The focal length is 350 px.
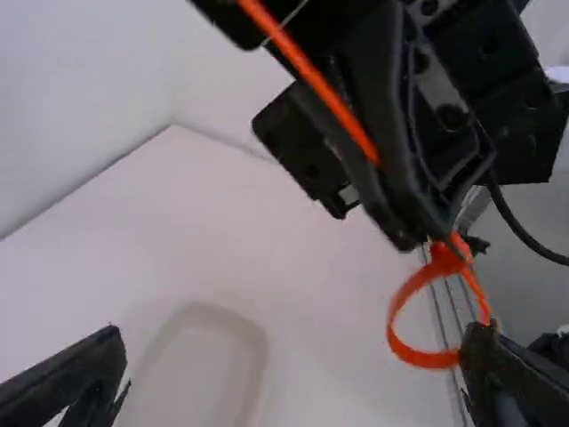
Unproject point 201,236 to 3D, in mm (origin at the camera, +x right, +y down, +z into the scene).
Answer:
(-158, 33, 603)

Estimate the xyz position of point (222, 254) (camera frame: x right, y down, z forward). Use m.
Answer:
(-0.117, 0.064, 0.584)

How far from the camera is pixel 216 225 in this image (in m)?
0.639

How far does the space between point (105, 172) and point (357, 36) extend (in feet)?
2.169

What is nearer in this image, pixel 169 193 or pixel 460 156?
pixel 460 156

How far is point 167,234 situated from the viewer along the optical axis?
57.9cm

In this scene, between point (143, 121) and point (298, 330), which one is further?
point (143, 121)

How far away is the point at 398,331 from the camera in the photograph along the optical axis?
22.74 inches

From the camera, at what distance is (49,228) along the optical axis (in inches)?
19.99

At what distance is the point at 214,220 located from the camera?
0.649 meters

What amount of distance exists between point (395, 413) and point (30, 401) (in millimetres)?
489

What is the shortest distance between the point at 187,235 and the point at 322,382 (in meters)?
0.319

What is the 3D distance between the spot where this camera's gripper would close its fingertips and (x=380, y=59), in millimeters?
81

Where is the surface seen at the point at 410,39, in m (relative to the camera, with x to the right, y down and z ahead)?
(0.036, -0.054, 0.105)

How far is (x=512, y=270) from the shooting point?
37.30 inches

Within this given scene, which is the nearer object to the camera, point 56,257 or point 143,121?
point 56,257

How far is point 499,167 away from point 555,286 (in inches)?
39.23

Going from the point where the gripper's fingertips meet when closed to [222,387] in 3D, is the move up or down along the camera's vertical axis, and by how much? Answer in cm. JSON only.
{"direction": "down", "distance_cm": 16.6}

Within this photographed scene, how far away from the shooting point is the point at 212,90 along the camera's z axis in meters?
0.854

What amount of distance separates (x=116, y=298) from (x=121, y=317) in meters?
0.031

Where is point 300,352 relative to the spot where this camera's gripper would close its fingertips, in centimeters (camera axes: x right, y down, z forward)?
(1.0, 15.4, 38.7)

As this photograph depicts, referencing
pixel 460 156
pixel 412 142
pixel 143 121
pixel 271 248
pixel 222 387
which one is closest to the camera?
pixel 412 142

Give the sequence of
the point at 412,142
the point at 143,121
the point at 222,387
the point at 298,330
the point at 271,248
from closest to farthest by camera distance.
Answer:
the point at 412,142, the point at 222,387, the point at 298,330, the point at 271,248, the point at 143,121

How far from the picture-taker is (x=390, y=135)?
0.079m

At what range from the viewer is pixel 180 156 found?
31.19 inches

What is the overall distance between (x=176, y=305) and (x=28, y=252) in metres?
0.219

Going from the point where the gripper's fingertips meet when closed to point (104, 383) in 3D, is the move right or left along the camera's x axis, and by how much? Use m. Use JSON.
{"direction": "left", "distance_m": 0.046}
